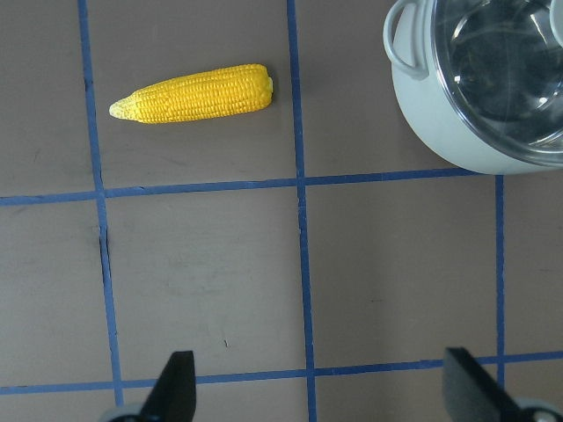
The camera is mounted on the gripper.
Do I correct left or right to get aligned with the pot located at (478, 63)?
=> right
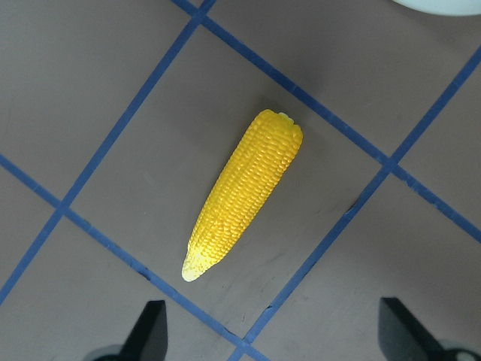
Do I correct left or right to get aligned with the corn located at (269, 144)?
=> right
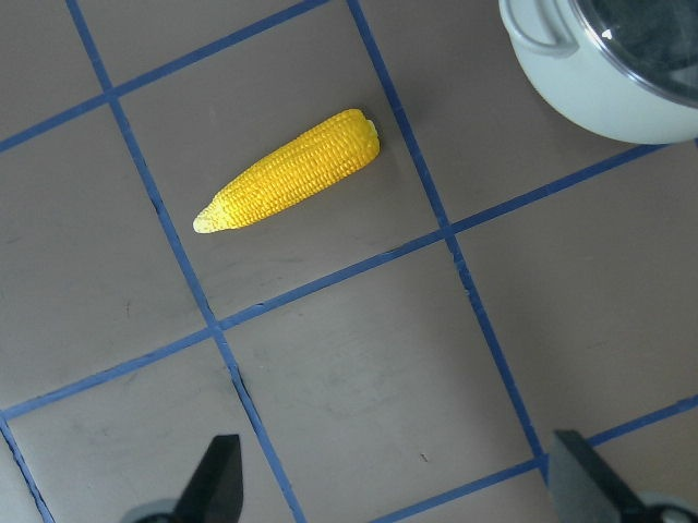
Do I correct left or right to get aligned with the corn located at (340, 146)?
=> left
